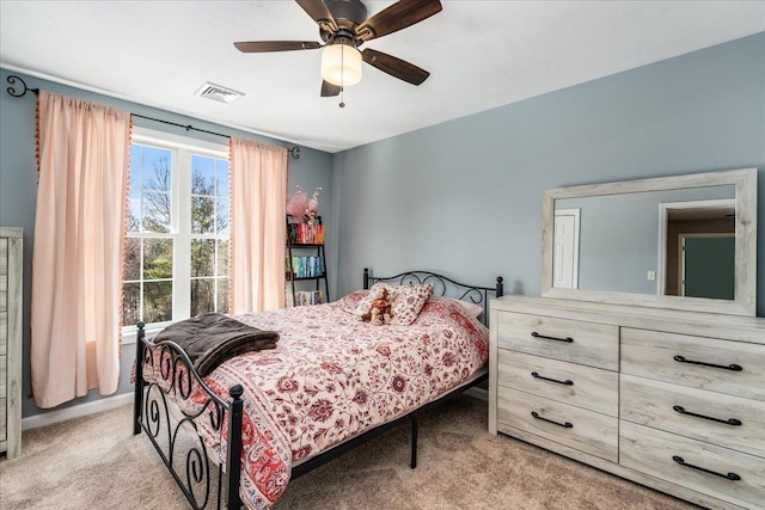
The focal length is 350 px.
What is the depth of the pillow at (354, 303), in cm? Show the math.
Endpoints: (336, 301), (372, 301)
Actual span ≈ 34.8 cm
Span in the image = 372 - 336 = 36 px
Distance from the camera = focal length × actual span / span in the image = 350 × 34.8 / 36 = 338.3 cm
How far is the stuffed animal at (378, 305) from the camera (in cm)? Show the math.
Endpoints: (383, 288), (382, 324)
Actual span ≈ 29.0 cm
Span in the image = √((383 - 382)² + (324 - 288)²) = 36 px
Distance from the camera = focal length × actual span / span in the image = 350 × 29.0 / 36 = 281.9 cm
